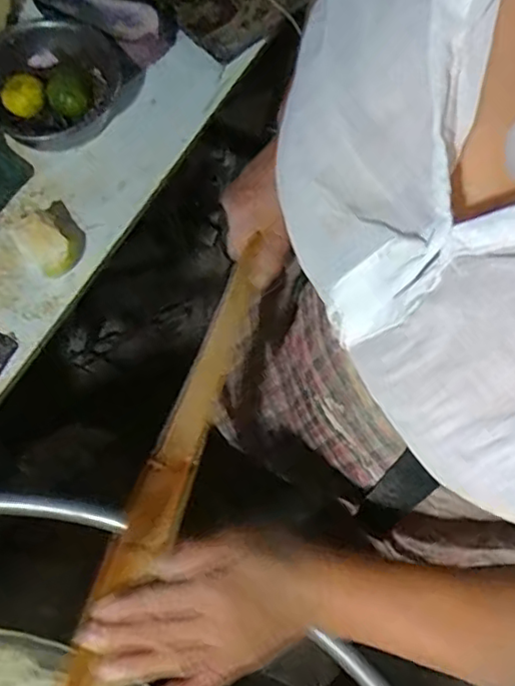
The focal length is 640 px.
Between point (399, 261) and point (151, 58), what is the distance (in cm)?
65.8

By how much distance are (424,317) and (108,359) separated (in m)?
1.146

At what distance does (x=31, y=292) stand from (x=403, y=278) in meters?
0.538

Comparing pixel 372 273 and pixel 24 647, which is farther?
pixel 24 647

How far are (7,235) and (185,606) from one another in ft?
1.595

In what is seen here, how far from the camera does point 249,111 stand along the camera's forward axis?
56.40 inches

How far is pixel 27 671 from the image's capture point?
40.6 cm

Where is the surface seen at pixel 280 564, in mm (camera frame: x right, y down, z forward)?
(14, 139, 399)

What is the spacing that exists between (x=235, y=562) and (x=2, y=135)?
569 mm

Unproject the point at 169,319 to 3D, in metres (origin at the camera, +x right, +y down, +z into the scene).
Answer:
(-0.189, -0.049, 1.374)

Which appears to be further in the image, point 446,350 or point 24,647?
point 24,647

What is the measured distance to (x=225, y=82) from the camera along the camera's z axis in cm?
80.2

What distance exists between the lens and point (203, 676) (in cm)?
40.0

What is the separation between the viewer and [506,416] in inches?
8.92

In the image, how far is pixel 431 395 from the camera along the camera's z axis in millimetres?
250

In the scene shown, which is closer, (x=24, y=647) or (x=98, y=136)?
(x=24, y=647)

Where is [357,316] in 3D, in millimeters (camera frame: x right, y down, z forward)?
(42, -11, 276)

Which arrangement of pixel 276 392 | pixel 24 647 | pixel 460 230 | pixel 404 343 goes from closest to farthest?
1. pixel 460 230
2. pixel 404 343
3. pixel 24 647
4. pixel 276 392

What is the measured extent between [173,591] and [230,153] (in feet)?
3.909

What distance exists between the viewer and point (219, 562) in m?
0.406

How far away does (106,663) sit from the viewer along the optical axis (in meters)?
0.395

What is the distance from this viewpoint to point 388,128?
0.856 ft

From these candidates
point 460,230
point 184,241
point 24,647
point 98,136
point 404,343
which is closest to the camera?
point 460,230
